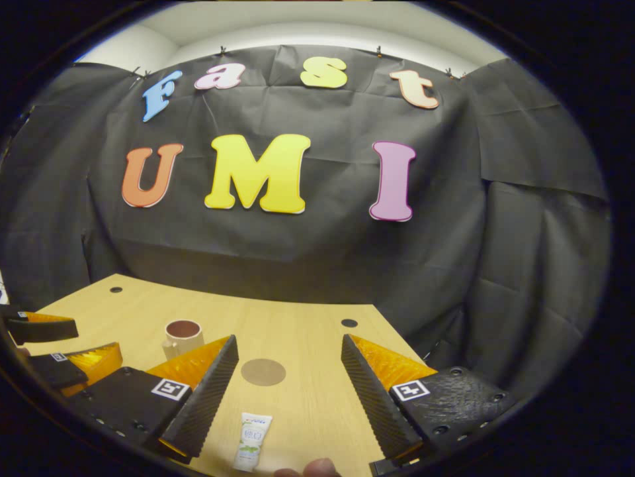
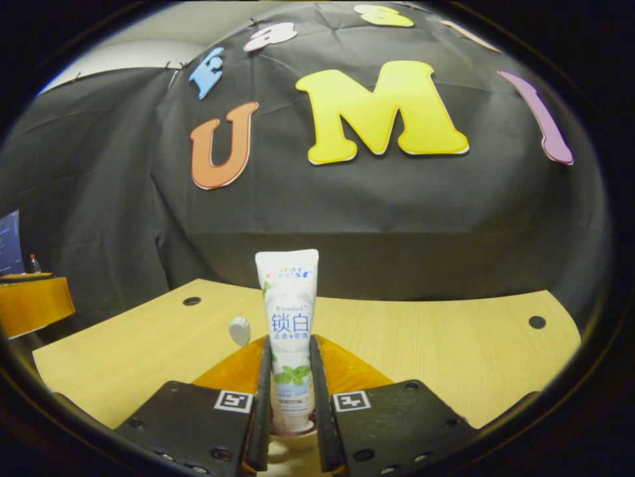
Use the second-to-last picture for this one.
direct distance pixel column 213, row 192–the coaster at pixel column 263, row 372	0.62 m
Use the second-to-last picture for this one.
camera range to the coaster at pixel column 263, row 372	0.33 m
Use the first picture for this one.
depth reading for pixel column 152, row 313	0.41 m
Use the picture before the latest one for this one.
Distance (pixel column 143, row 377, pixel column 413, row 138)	0.92 m
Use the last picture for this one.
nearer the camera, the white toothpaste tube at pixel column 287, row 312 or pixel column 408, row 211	the white toothpaste tube at pixel column 287, row 312
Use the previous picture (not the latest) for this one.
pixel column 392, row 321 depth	0.74 m
